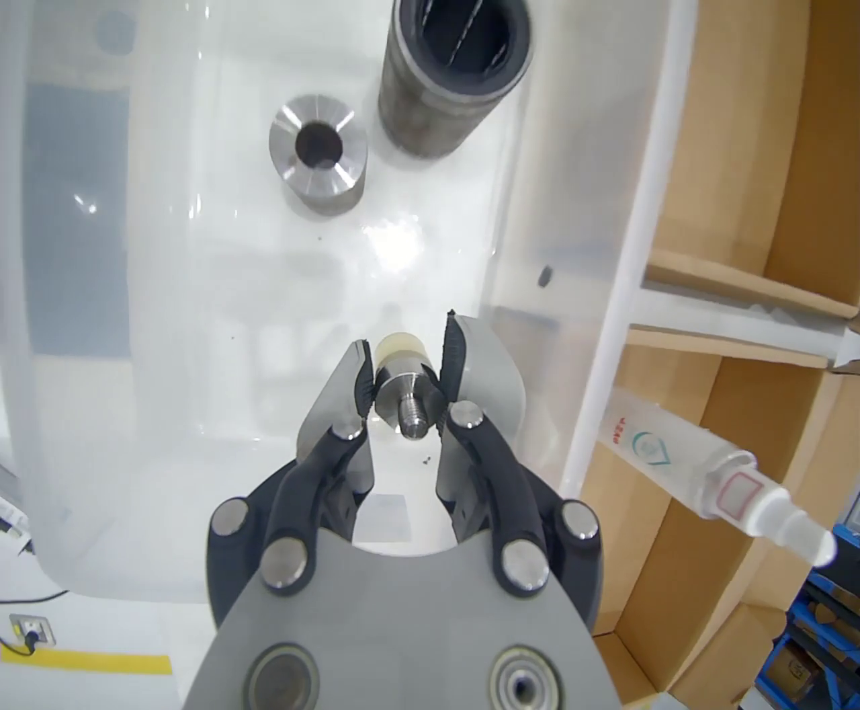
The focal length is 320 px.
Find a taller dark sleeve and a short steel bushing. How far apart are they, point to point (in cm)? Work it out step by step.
Taller dark sleeve: pixel (449, 74), depth: about 10.8 cm
Short steel bushing: pixel (319, 161), depth: about 12.9 cm
Offset in the image plane: about 5.5 cm
Depth offset = 12.9 - 10.8 = 2.1 cm
Distance = sqrt(offset in the image plane^2 + depth offset^2) = sqrt(5.5^2 + 2.1^2) = 5.9 cm
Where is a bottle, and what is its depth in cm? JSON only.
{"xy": [706, 471], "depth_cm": 14.5}
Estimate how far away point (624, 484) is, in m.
0.258
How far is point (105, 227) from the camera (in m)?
0.158
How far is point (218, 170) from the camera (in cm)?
16.2
